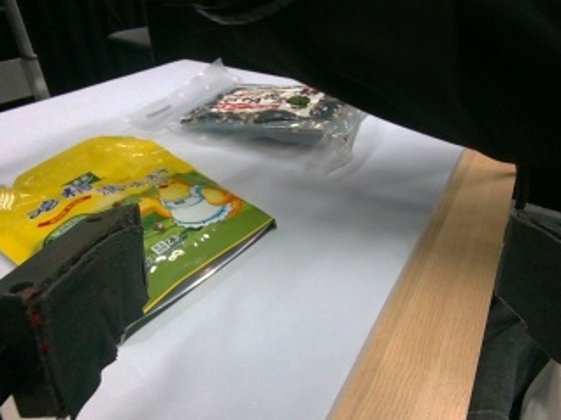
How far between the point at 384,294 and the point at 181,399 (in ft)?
0.42

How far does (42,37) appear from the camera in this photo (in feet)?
6.17

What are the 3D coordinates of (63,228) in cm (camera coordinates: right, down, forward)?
(-14.1, 1.2, 24.8)

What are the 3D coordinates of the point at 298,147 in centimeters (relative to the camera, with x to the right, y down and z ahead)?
(1.9, -6.4, 39.3)

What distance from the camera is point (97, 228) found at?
0.08 m

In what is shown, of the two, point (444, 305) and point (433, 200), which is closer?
point (444, 305)

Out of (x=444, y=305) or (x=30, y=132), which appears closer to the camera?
(x=444, y=305)

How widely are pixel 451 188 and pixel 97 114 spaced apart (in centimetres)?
41.2

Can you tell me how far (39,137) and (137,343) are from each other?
12.41 inches

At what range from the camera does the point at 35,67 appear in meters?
1.55

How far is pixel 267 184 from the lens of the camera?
336mm

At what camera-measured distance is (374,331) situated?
0.22 meters

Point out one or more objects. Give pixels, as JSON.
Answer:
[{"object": "yellow-green spouted pouch", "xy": [134, 200]}]

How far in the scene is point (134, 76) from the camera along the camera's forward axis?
597 mm

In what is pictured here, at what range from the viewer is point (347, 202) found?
1.033 feet

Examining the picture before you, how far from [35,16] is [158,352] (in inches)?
86.44

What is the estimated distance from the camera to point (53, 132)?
16.60 inches

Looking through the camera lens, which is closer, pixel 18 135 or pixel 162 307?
pixel 162 307
